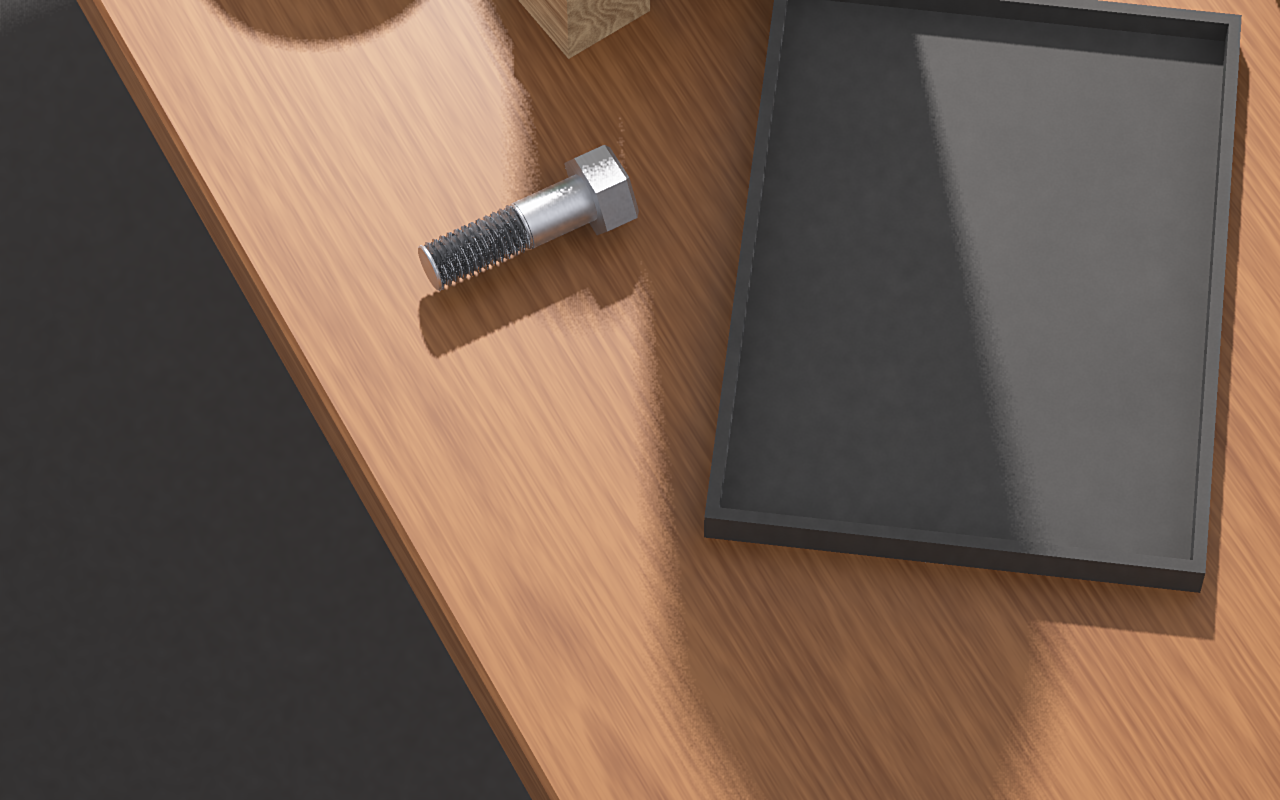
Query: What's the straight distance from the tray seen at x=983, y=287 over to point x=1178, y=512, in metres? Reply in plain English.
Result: I'd say 0.10 metres.
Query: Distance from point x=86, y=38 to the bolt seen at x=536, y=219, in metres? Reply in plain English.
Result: Close to 1.03 metres.
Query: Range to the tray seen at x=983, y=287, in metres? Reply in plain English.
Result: Somewhere near 1.26 metres.
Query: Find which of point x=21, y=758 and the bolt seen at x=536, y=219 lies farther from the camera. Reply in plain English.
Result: Point x=21, y=758, by depth.
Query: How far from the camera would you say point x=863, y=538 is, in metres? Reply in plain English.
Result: 1.21 metres from the camera.
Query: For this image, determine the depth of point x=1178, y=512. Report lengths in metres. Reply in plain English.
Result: It's 1.22 metres away.
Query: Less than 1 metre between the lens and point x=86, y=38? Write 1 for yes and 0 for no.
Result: 0
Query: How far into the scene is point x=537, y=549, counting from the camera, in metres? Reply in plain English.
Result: Somewhere near 1.22 metres.
